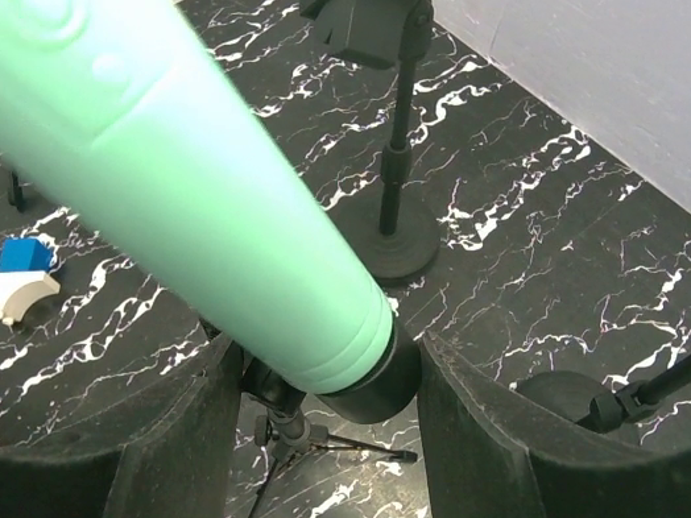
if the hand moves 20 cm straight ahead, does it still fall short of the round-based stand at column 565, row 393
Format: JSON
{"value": false}
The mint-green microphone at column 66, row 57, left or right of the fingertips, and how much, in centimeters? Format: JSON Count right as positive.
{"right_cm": -3.0}
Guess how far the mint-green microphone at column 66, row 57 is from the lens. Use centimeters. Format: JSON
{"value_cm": 6.0}
